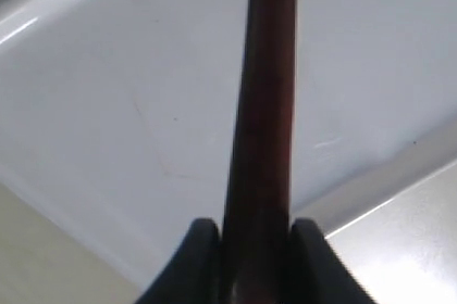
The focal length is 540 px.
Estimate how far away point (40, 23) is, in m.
0.181
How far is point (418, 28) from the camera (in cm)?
23.6
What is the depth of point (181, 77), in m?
0.212
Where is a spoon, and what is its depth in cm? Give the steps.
Pixel: (258, 202)
Opposite edges: (237, 111), (292, 115)
Size in the image = sqrt((292 - 237)**2 + (115 - 111)**2) = 55 px
Actual size ~ 1.1 cm
Distance = focal length * actual size / size in the image = 540 * 1.1 / 55 = 10.8 cm
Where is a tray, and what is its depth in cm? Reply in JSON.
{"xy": [86, 88], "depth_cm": 20.2}
